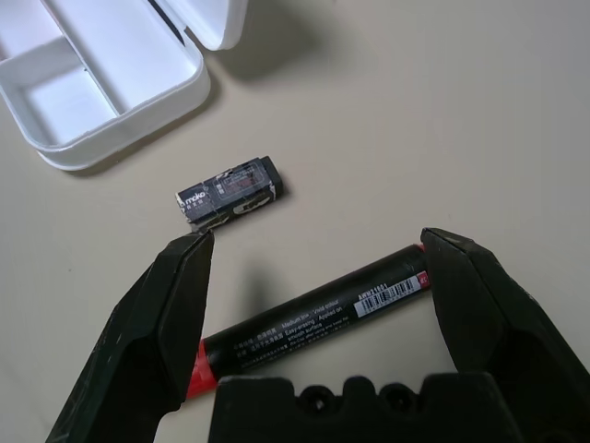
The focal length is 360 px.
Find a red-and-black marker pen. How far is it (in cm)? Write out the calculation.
Location: (375, 288)
Edges: (294, 299), (313, 342)
Size in pixels = √((313 − 294)² + (342 − 299)²) = 47 px
True size ≈ 1.7 cm
Distance = focal length × true size ÷ size in pixels = 360 × 1.7 ÷ 47 = 13.0 cm
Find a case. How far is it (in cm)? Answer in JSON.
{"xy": [97, 73], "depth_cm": 18.4}
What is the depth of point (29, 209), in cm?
16.3
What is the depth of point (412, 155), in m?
0.168
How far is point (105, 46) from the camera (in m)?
0.189
